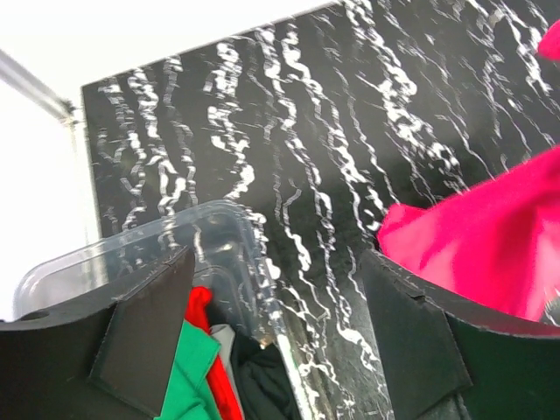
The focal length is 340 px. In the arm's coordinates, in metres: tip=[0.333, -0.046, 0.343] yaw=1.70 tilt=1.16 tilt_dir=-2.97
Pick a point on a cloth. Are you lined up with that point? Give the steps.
Cloth: pixel (201, 297)
Going straight down, the gripper lands at: (304, 297)
Error right in the picture ≈ -0.134 m
Error up in the picture ≈ -0.002 m
Picture right, in the arm's axes = (cos(yaw), sin(yaw)) = (cos(1.70), sin(1.70)) = (-0.129, 0.992)
Picture up, in the arm's axes = (-sin(yaw), cos(yaw)) = (-0.992, -0.129)
Move = error right × picture right + error up × picture up = -0.134 × (-0.129, 0.992) + (-0.002) × (-0.992, -0.129) = (0.019, -0.133) m
Goal = tip + move = (0.333, -0.046) + (0.019, -0.133) = (0.352, -0.179) m
Length of the move = √(0.019² + (-0.133)²) = 0.134 m
Lined up (within 0.02 m)? 0.134 ≥ 0.02, so no
